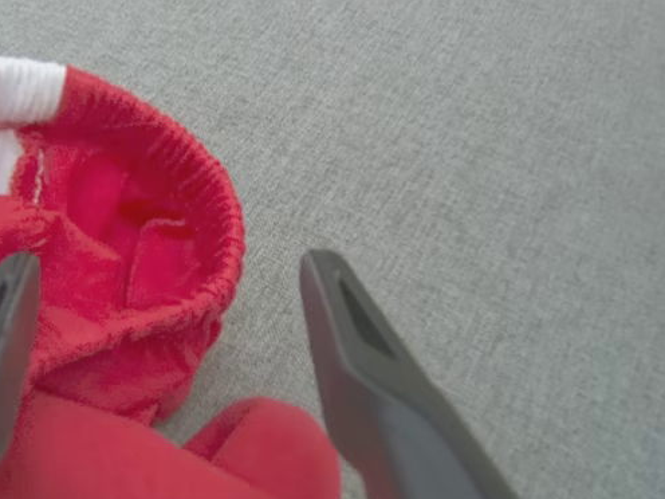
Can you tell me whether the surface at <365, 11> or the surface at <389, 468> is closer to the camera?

The surface at <389, 468>.

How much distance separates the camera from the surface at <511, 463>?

Approx. 16.5 cm.

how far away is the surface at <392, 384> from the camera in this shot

Approx. 8.4 cm.

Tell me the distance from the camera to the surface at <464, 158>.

Approx. 21.6 cm.

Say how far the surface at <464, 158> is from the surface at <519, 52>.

Approx. 5.6 cm.

